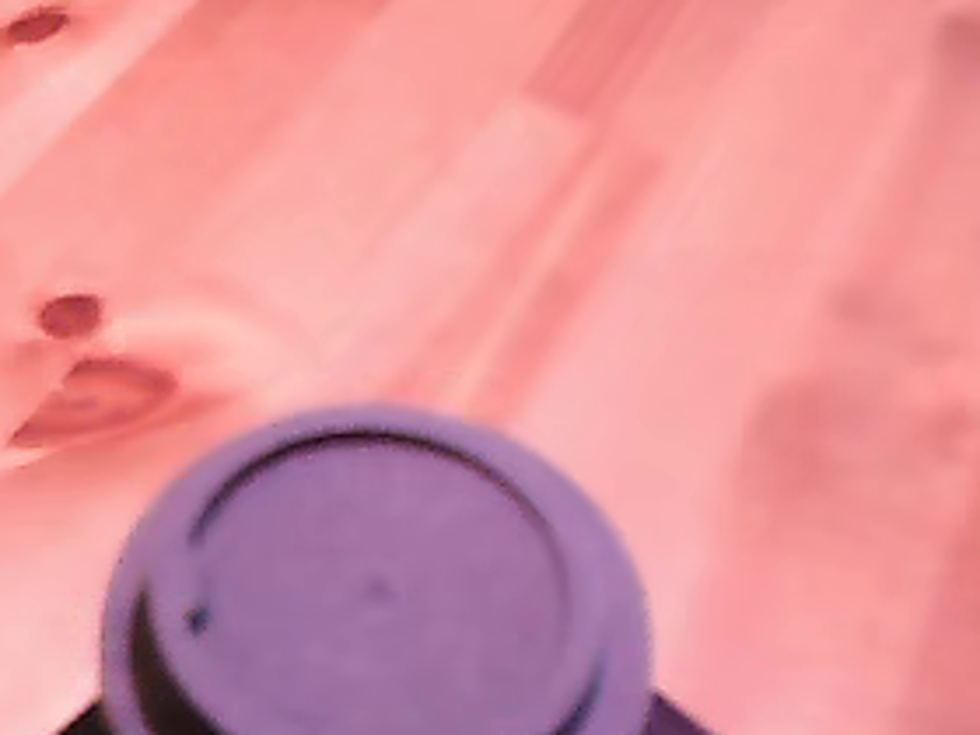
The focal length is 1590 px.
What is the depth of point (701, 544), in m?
0.34
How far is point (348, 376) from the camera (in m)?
0.36
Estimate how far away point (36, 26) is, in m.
0.43
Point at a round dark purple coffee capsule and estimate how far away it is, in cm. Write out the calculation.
Pixel: (376, 680)
Edges: (105, 639), (647, 664)
Size in pixels = sqrt((647 - 105)^2 + (664 - 639)^2) = 543 px
Actual size ≈ 3.2 cm
Depth = focal length * actual size / size in pixels = 1590 * 3.2 / 543 = 9.4 cm
